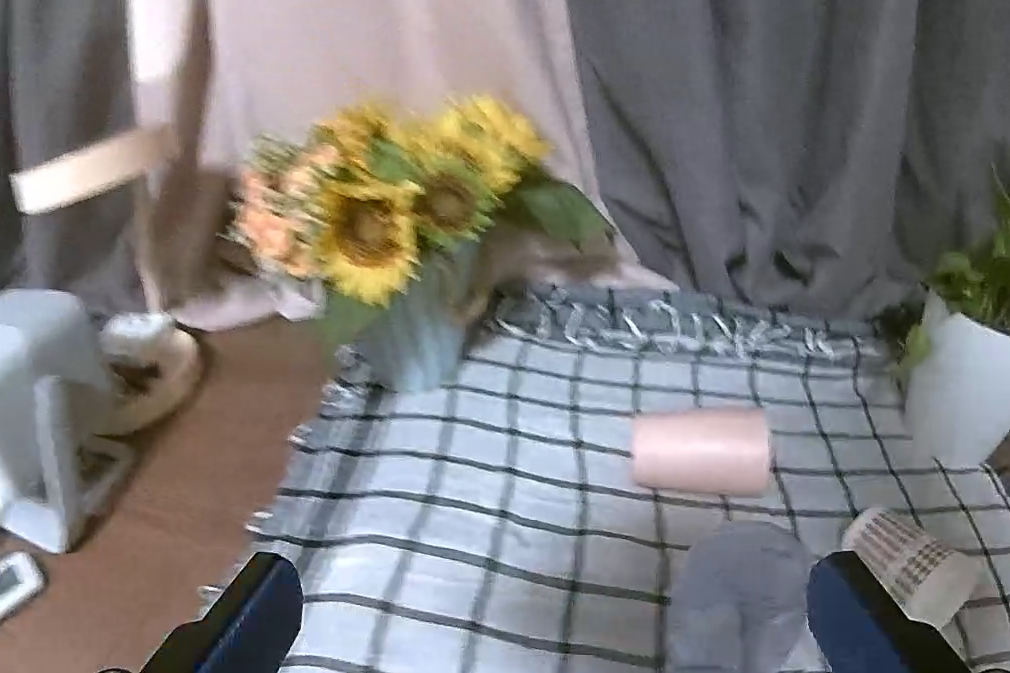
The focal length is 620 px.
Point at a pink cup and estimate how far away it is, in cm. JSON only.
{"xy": [699, 452], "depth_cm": 45.5}
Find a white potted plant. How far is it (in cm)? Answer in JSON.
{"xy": [977, 365], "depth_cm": 44.7}
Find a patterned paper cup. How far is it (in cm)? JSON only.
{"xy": [912, 565], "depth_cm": 34.9}
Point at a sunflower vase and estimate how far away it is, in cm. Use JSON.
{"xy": [402, 265], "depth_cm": 42.4}
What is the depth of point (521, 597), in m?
0.399
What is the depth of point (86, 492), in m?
0.426
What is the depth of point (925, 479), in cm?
49.4
